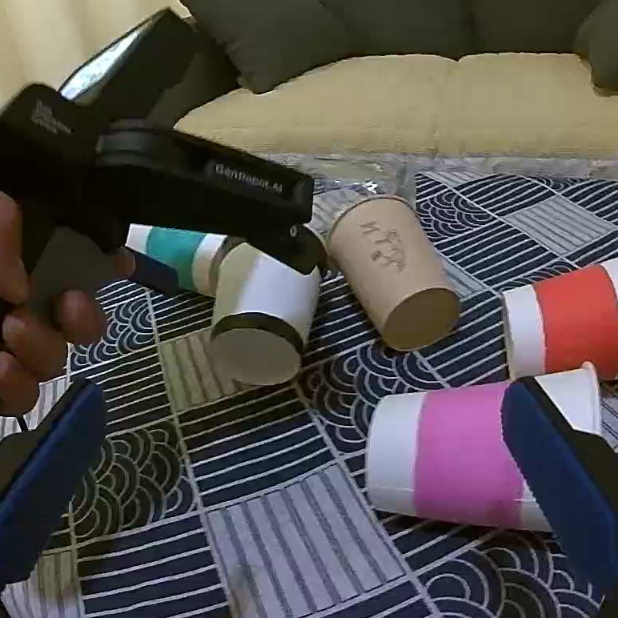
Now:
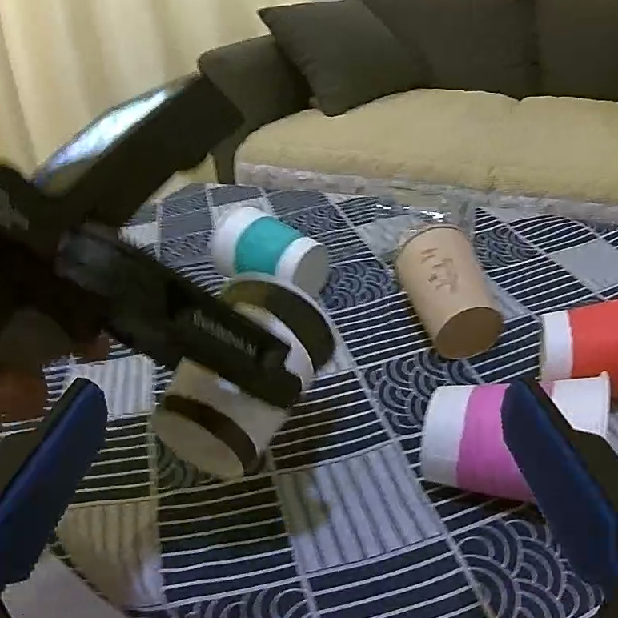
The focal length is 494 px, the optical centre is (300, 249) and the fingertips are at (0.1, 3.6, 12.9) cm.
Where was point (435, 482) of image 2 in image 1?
[388, 511]
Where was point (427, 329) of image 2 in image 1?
[371, 318]
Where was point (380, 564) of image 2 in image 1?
[334, 617]
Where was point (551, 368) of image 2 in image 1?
[520, 352]
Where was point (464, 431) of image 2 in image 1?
[419, 447]
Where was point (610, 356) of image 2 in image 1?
[590, 333]
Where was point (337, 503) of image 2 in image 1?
[277, 544]
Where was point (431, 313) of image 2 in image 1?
[375, 298]
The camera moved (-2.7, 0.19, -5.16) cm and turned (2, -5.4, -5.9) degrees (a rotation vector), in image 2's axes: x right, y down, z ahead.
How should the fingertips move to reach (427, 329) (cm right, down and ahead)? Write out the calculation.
In image 1: (371, 318)
Lens distortion: too large to triangulate
Depth ≈ 33.9 cm
Right of the camera ≈ 9.0 cm
Down from the camera ≈ 5.6 cm
Offset = (right, down, depth) - fingertips = (9.0, 5.6, 33.9) - (0.1, 3.6, 12.9) = (8.9, 2.0, 21.0) cm
Between the fingers? no
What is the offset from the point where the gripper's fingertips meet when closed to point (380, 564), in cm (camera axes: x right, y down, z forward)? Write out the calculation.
In image 1: (334, 617)
Lens distortion: too large to triangulate
Depth ≈ 20.3 cm
Right of the camera ≈ 3.9 cm
Down from the camera ≈ 15.4 cm
Offset = (right, down, depth) - fingertips = (3.9, 15.4, 20.3) - (0.1, 3.6, 12.9) = (3.8, 11.8, 7.4) cm
Between the fingers? no
